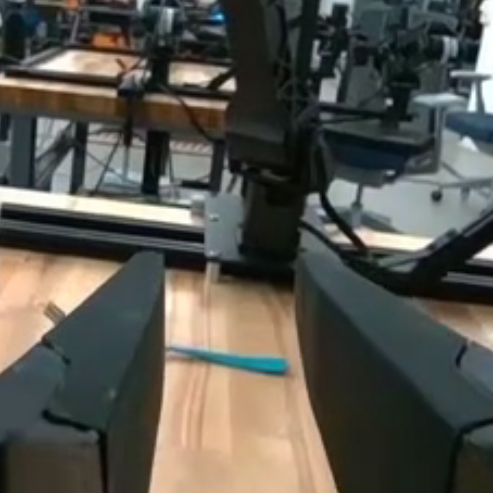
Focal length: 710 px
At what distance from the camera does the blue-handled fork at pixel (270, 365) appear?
48.6 centimetres
